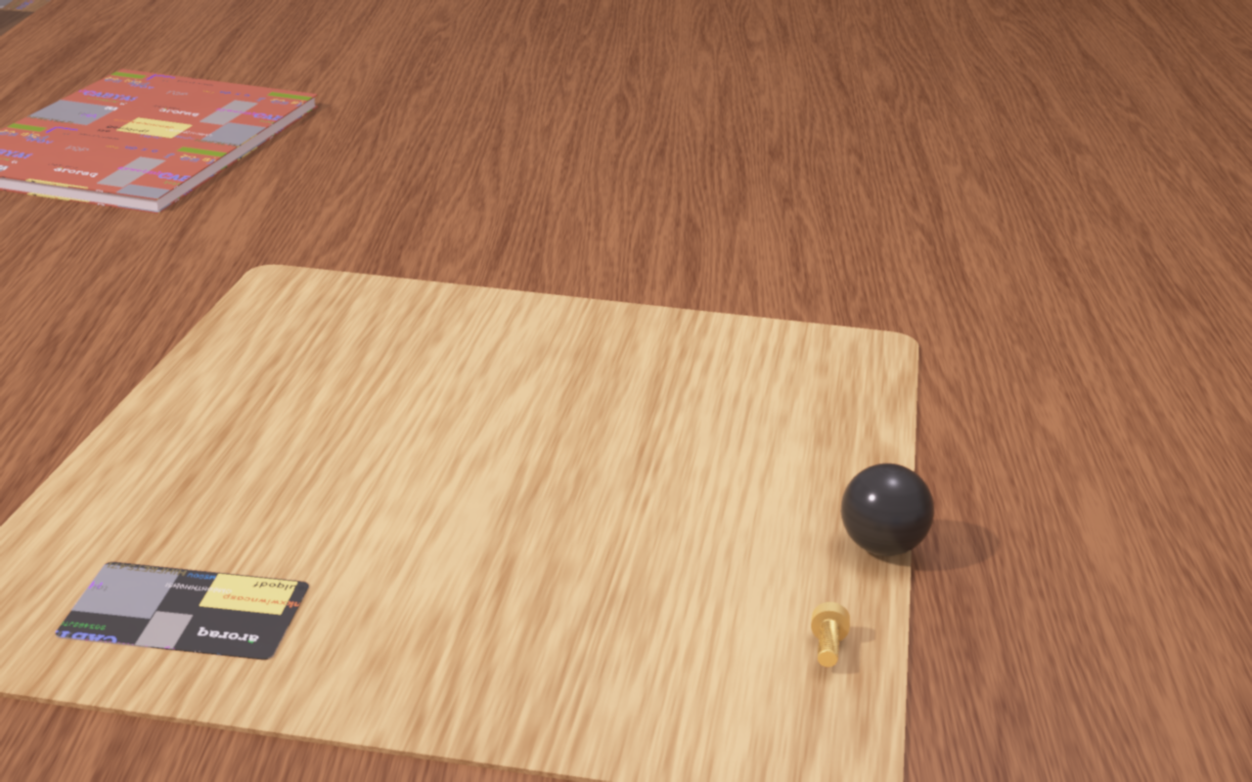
<question>Looking at this photo, what's the depth of the ball at (887, 509), in cm?</question>
<answer>70.7 cm</answer>
<question>Looking at this photo, what's the depth of the card at (185, 610), in cm?</question>
<answer>67.0 cm</answer>
<question>Looking at this photo, what's the depth of the book at (142, 138), in cm?</question>
<answer>114.8 cm</answer>
